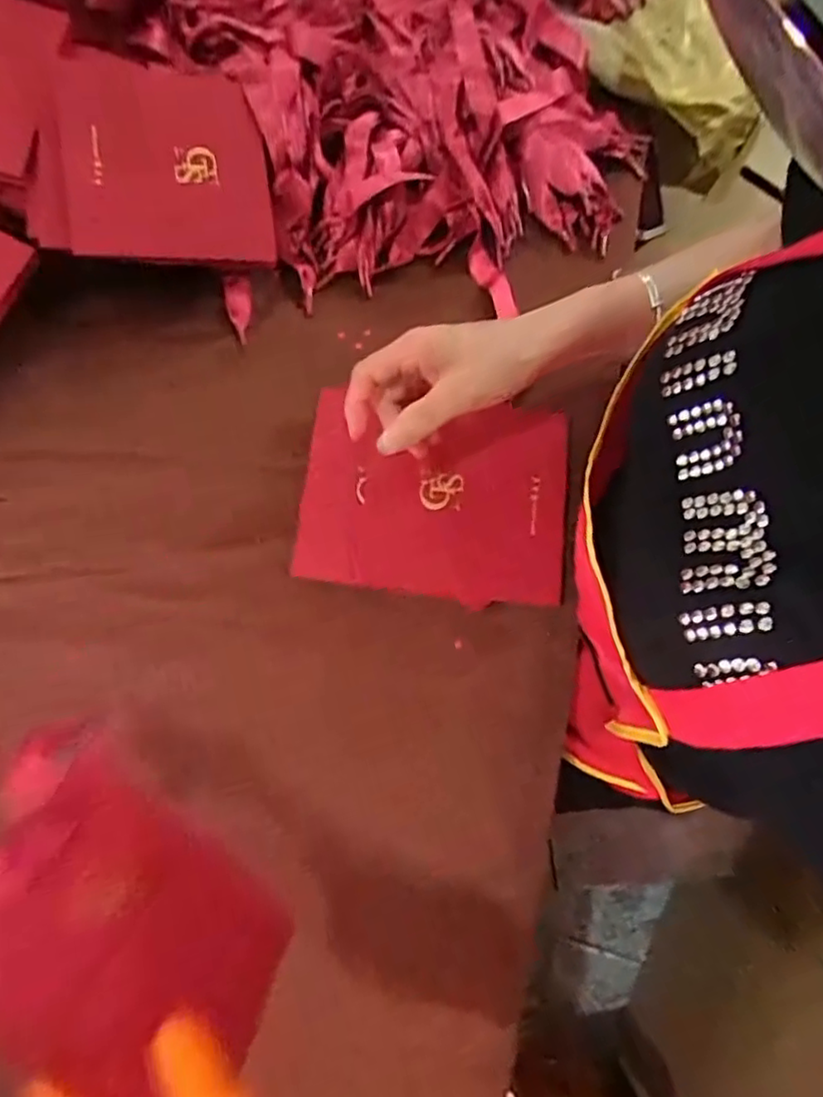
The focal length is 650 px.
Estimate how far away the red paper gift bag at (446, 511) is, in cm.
45.7
